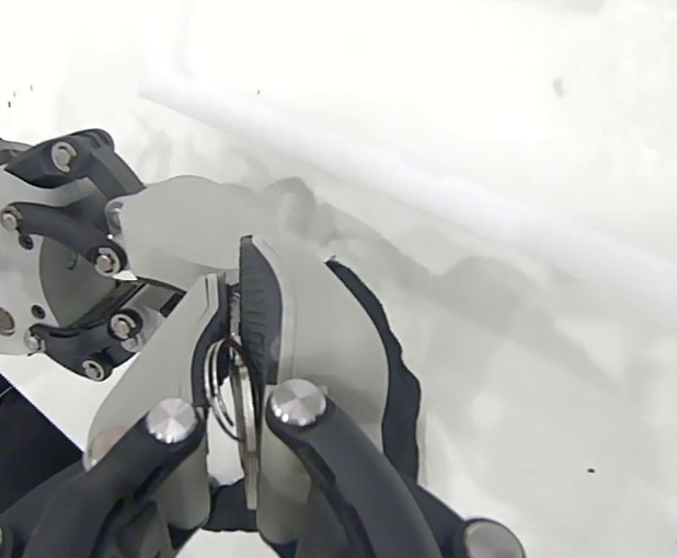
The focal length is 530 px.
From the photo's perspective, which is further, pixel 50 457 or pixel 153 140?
pixel 50 457

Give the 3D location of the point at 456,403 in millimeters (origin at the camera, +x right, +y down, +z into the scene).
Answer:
(50, 56, 243)

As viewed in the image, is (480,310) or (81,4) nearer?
(480,310)

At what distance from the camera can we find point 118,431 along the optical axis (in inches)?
3.24

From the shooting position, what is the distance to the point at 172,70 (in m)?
0.238

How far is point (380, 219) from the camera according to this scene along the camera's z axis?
0.246 m

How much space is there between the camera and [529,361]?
227mm

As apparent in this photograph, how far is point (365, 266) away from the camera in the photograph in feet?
0.832

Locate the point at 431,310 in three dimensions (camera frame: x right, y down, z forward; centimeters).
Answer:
(3.9, 1.4, 24.2)

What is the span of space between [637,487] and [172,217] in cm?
20.2

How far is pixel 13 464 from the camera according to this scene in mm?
545

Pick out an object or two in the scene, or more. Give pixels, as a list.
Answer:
- key [242, 419]

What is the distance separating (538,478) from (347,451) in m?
0.180

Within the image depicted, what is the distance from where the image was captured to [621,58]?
0.170m

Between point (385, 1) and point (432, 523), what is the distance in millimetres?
183

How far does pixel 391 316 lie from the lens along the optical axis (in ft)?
0.823

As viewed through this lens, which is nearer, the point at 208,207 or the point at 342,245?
the point at 208,207

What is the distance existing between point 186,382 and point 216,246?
6.1cm
